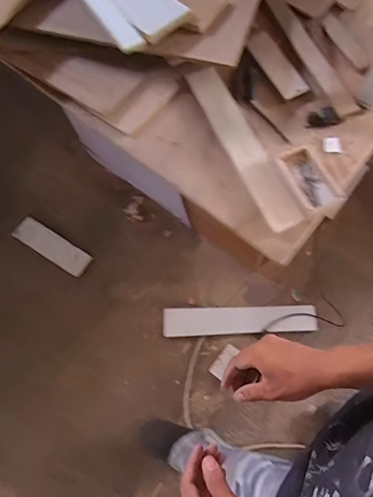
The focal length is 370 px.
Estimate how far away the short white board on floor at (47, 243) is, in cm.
150.1
